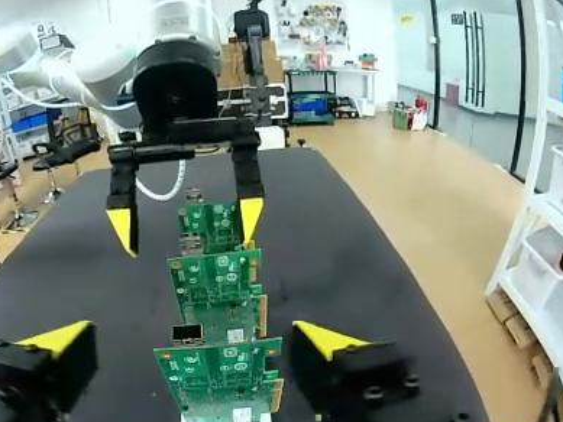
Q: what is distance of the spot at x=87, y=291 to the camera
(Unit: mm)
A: 355
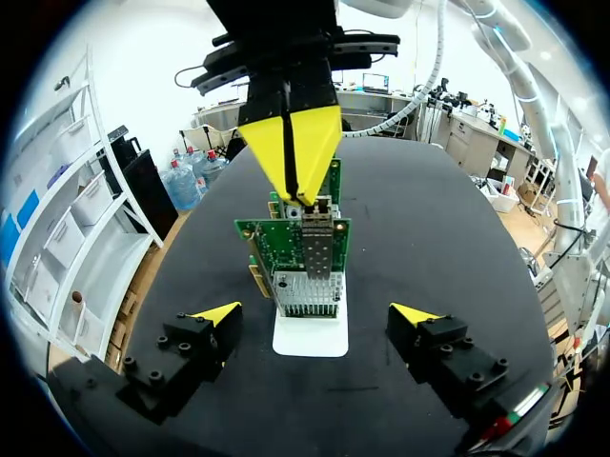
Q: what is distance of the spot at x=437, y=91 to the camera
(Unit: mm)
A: 1557
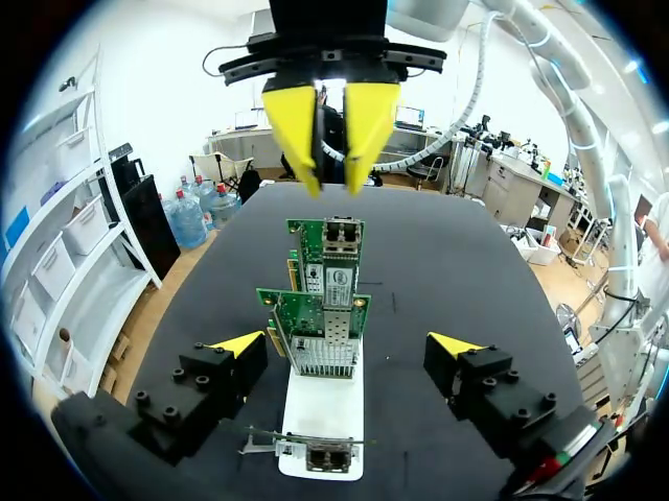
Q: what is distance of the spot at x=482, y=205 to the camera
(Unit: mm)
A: 593
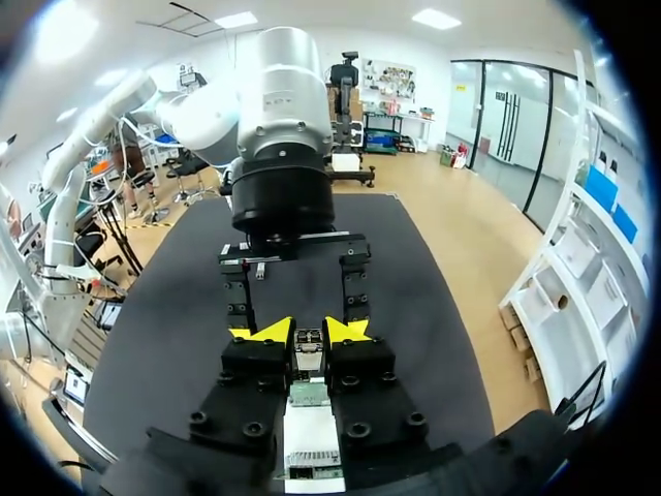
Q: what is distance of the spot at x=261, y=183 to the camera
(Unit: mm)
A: 127
